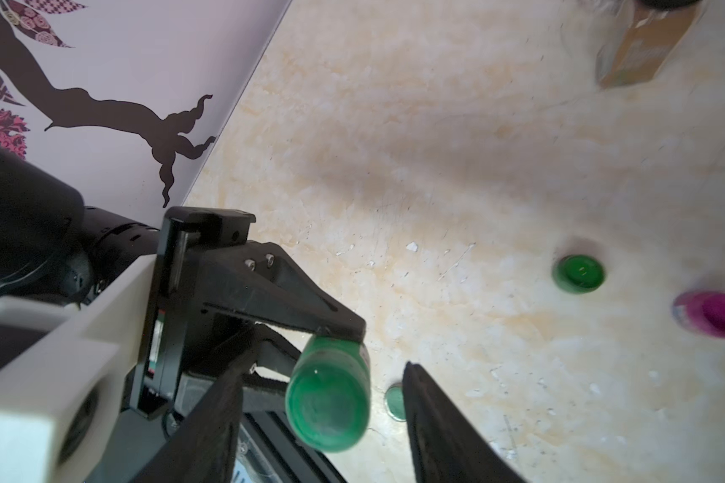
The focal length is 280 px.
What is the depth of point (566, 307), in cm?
27.7
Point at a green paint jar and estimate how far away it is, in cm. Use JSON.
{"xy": [329, 385], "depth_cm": 10.4}
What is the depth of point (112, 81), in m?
0.481
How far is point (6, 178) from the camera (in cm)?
12.8
